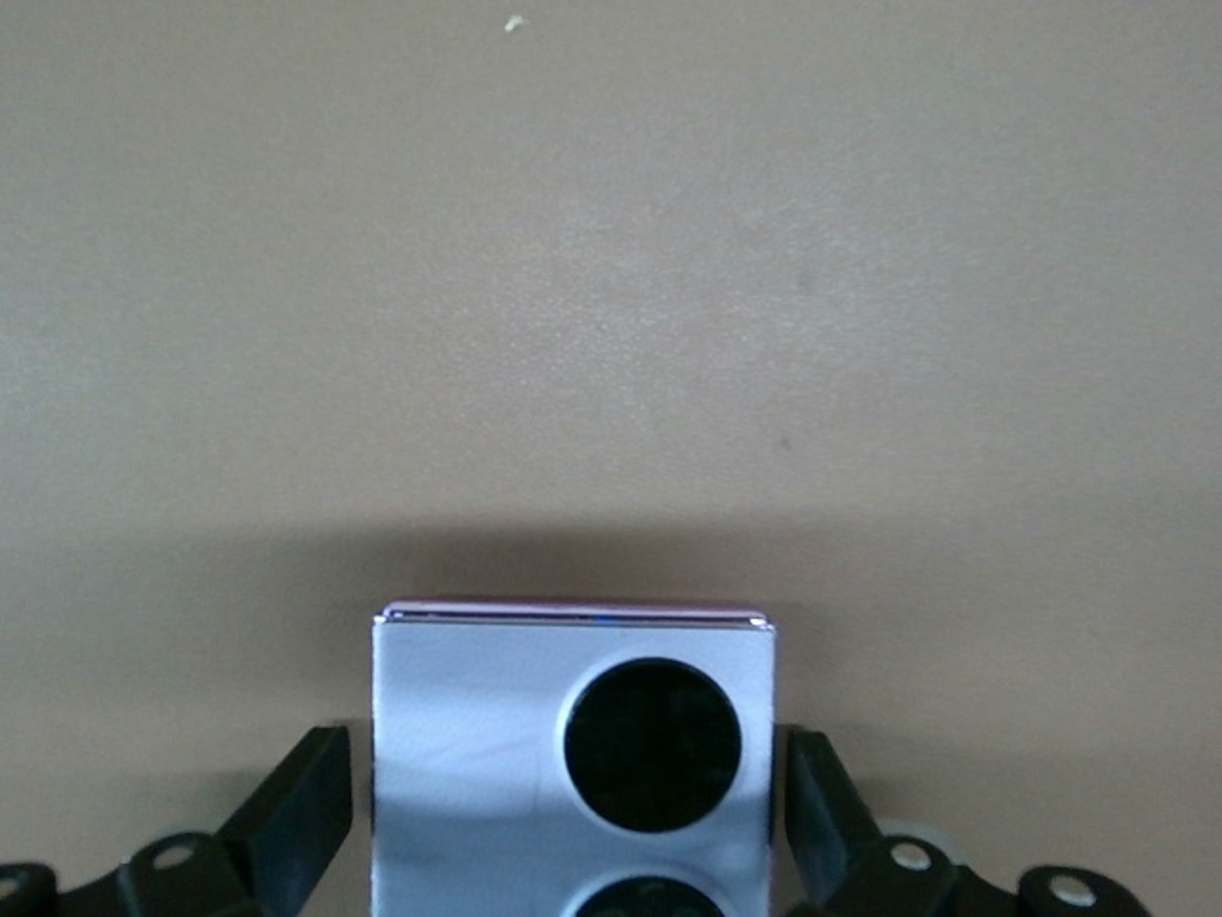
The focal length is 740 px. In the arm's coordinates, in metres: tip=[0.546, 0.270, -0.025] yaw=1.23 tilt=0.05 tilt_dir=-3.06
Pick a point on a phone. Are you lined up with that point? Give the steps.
Phone: at (478, 717)
Going straight down, the gripper lands at: (570, 746)
Error right in the image ~ -0.014 m
Error up in the image ~ 0.018 m
Image right, in the arm's axes = (cos(yaw), sin(yaw)) = (cos(1.23), sin(1.23)) = (0.334, 0.942)
Image up, in the arm's axes = (-sin(yaw), cos(yaw)) = (-0.942, 0.334)
Move = error right * image right + error up * image up = -0.014 * (0.334, 0.942) + 0.018 * (-0.942, 0.334) = (-0.022, -0.007) m
Target = tip + move = (0.546, 0.270) + (-0.022, -0.007) = (0.524, 0.263) m
Length of the move = sqrt((-0.022)**2 + (-0.007)**2) = 0.023 m
Lined up (within 0.02 m)? 0.023 >= 0.02, so no
